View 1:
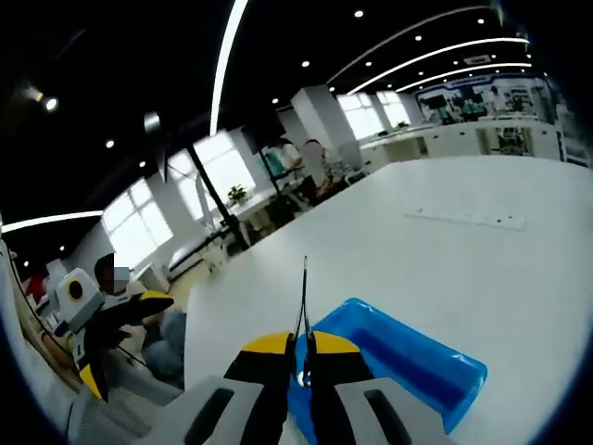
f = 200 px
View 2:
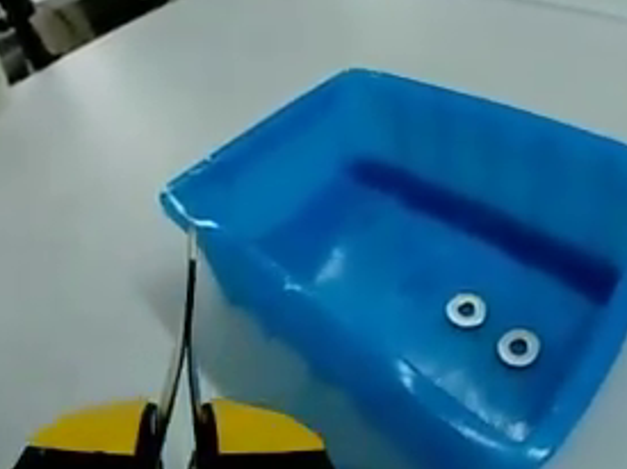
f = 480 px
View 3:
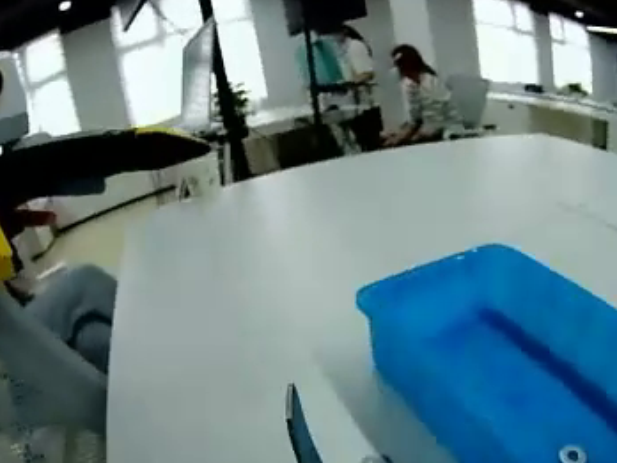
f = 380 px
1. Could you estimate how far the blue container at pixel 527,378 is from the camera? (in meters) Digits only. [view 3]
0.18
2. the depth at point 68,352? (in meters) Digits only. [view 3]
0.23
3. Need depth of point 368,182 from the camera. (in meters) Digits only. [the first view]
0.82
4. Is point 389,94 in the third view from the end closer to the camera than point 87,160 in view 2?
No
